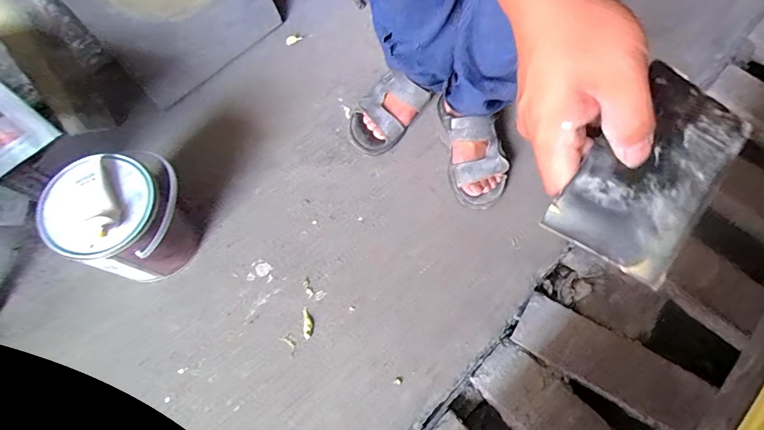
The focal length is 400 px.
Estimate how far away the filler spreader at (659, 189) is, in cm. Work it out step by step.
Endpoints: (699, 87), (599, 257)
Physical size ≈ 11.6 cm
Size in pixels = sqrt((699 - 599)^2 + (257 - 87)^2) = 197 px
Distance = focal length * physical size / size in pixels = 400 * 11.6 / 197 = 23.6 cm
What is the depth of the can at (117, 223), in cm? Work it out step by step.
Endpoints: (36, 228), (196, 228)
Physical size ≈ 24.6 cm
Size in pixels = 196 - 36 = 160 px
Distance = focal length * physical size / size in pixels = 400 * 24.6 / 160 = 61.5 cm
